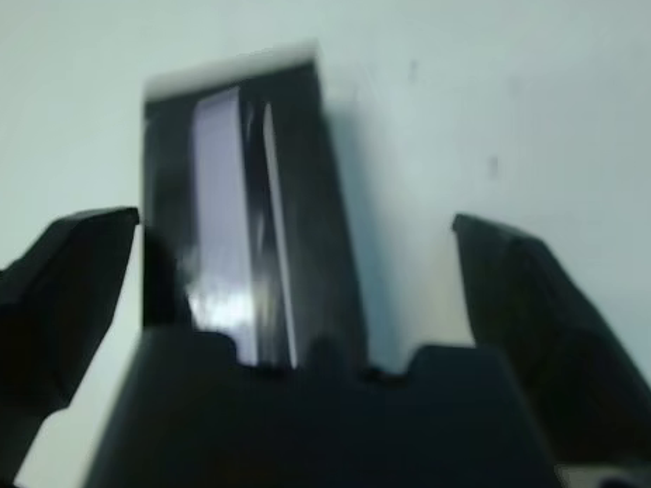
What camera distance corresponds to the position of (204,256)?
9.6 centimetres

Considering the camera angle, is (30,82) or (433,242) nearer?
(433,242)

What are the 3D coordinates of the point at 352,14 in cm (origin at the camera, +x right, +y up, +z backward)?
(1.0, 8.6, -16.0)

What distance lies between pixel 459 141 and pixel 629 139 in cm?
4.7

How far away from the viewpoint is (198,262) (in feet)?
0.315

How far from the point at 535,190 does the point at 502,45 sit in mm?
53

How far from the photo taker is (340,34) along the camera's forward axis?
15.8 cm

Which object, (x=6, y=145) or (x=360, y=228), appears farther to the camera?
(x=6, y=145)

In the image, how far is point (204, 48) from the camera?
0.168 m

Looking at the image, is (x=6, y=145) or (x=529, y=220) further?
(x=6, y=145)

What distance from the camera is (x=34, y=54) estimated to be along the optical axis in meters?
0.187

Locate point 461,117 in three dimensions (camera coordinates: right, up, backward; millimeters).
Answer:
(44, 41, -138)

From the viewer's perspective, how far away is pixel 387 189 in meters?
0.134

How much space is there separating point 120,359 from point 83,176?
0.075 metres

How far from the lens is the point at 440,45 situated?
14.9 centimetres

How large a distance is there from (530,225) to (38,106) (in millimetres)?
199

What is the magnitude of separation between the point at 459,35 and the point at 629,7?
0.053 m

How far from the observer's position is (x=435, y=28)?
15.1cm

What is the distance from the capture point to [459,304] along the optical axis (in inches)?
4.69

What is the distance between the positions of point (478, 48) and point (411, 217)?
64mm

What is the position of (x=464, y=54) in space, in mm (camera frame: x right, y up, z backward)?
(47, 64, -146)
